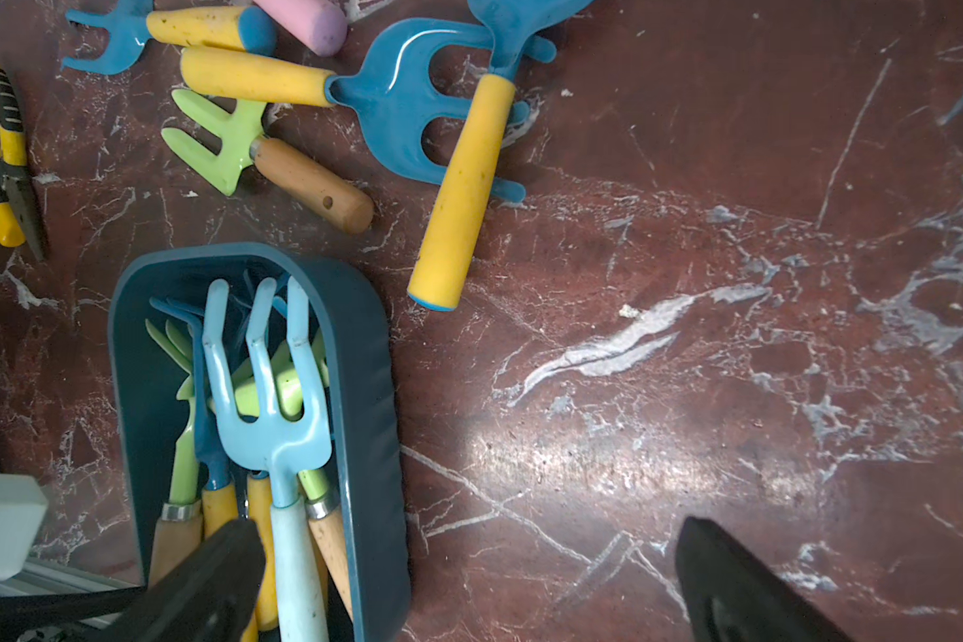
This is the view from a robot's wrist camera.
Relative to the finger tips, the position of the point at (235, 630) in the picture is lower.
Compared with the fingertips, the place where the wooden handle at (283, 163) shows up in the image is higher.
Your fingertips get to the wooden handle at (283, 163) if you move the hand 10.6 centimeters left, 3.5 centimeters up and 19.2 centimeters forward.
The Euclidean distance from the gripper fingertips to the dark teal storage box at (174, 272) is 23.7 centimeters.
